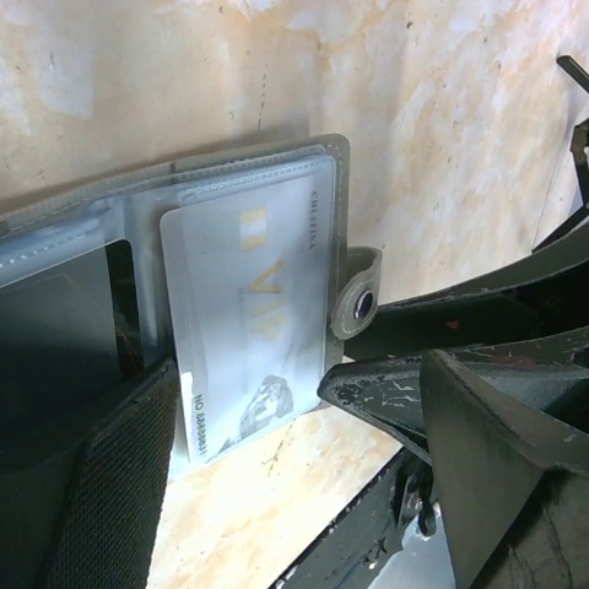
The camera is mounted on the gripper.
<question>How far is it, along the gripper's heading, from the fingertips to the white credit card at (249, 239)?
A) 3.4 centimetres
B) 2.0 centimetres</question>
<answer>B</answer>
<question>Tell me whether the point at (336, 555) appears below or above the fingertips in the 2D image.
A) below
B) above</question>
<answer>A</answer>
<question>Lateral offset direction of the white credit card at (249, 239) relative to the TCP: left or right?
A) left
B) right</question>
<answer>A</answer>
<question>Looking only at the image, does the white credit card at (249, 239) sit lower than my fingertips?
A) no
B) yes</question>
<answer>A</answer>
